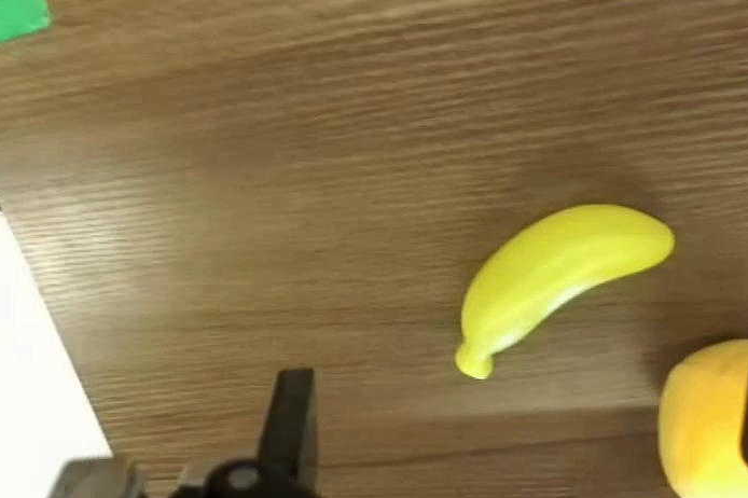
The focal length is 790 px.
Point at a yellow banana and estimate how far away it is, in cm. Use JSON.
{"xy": [591, 244], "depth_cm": 29.3}
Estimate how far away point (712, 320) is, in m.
0.33
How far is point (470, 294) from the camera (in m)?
0.32
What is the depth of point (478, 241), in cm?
32.9
